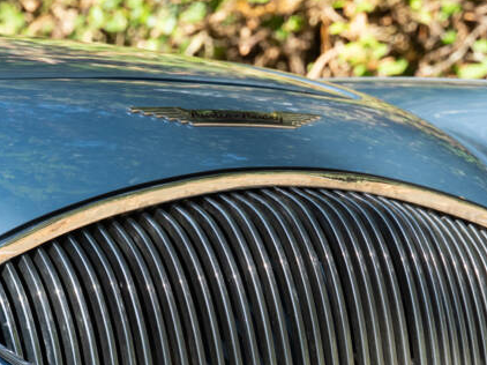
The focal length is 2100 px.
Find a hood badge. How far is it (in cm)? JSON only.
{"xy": [224, 118], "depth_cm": 180.5}
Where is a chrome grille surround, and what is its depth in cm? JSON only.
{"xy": [306, 319], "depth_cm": 169.1}
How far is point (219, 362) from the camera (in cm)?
164.6
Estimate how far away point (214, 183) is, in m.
1.71
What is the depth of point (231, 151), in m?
1.75
